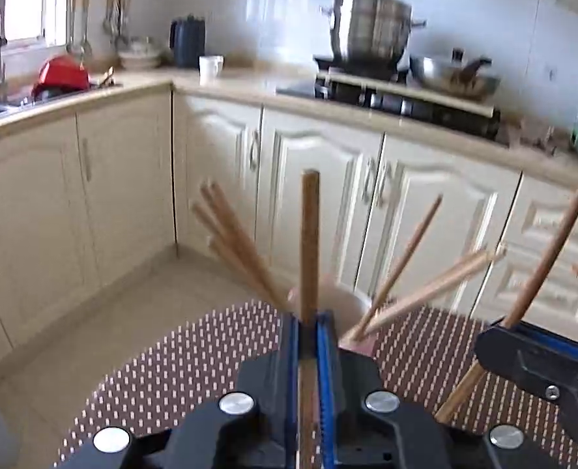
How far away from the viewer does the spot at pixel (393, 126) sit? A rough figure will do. About 109 centimeters
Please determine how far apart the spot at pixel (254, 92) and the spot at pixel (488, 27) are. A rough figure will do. About 95 centimeters
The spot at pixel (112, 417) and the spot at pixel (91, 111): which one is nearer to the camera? The spot at pixel (112, 417)
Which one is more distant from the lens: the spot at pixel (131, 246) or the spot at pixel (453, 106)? The spot at pixel (131, 246)
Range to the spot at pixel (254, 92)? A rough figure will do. About 127 centimeters
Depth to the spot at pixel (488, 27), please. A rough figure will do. About 128 centimeters
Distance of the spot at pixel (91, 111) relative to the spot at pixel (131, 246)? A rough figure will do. About 58 centimeters
